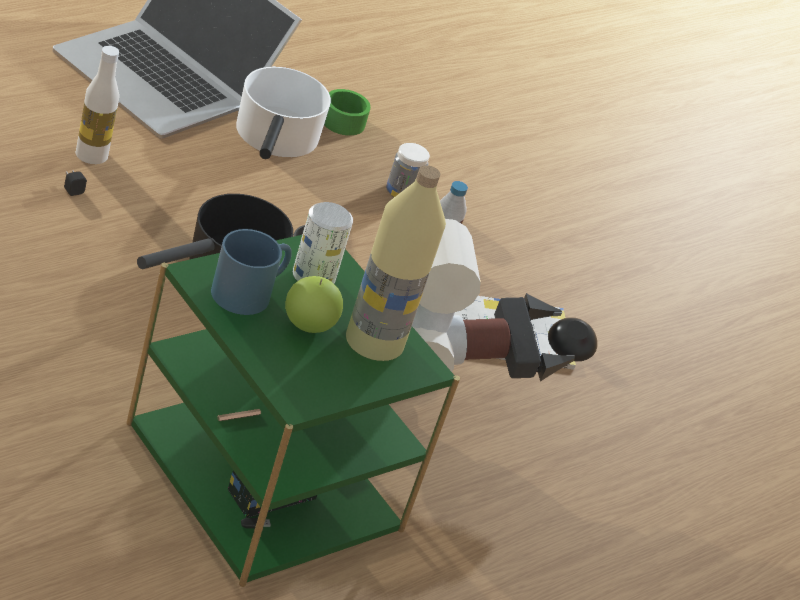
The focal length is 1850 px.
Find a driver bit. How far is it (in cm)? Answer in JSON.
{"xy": [238, 415], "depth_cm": 273.2}
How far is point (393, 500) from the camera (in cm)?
293.5
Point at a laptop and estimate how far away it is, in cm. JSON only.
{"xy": [186, 57], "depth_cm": 372.2}
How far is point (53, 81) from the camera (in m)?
3.570
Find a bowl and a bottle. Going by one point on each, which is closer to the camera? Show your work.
Bowl: at (573, 338), depth: about 308.2 cm
Bottle: at (398, 269), depth: about 256.6 cm
Comparison: 256.6 < 308.2
Closer: bottle
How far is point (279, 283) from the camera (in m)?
2.749
